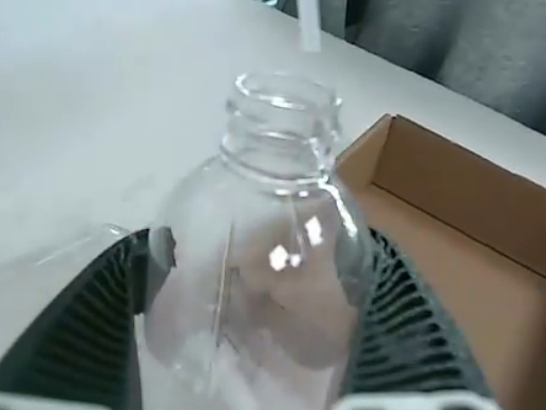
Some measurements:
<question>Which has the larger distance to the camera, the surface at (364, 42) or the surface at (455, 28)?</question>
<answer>surface at (364, 42)</answer>
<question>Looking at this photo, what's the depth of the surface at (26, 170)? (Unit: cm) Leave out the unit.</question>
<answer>32.9</answer>
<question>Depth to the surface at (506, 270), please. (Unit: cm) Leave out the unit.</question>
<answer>32.3</answer>
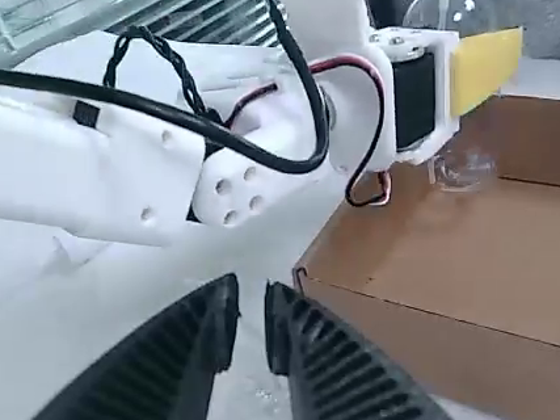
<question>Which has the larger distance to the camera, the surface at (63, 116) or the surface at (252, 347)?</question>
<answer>surface at (252, 347)</answer>
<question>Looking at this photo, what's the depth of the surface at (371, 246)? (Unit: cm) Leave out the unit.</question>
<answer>29.0</answer>
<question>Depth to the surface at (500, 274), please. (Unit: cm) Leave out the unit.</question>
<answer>28.2</answer>
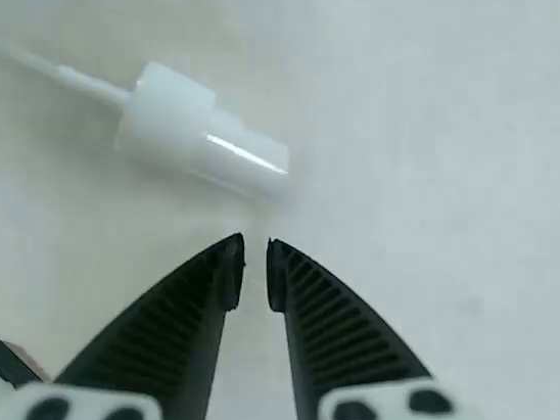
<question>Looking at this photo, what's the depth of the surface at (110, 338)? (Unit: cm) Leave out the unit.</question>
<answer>9.3</answer>
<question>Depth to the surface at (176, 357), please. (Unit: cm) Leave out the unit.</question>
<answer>9.2</answer>
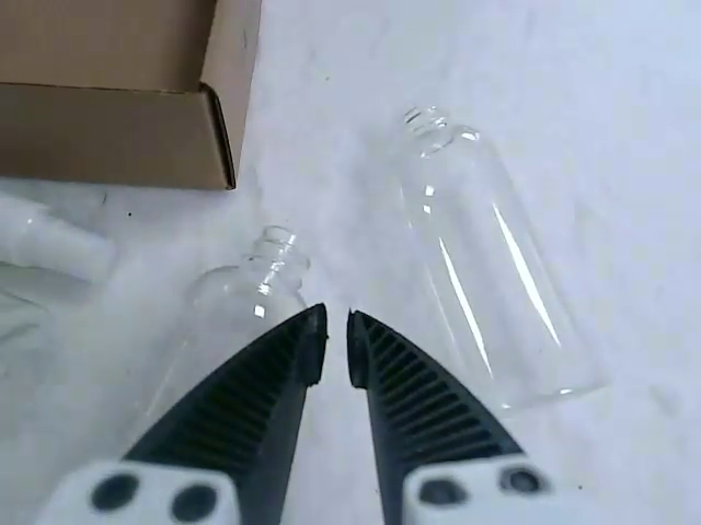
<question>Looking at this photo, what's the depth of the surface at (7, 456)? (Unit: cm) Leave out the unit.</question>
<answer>14.4</answer>
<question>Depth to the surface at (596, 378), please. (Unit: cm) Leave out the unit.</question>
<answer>17.8</answer>
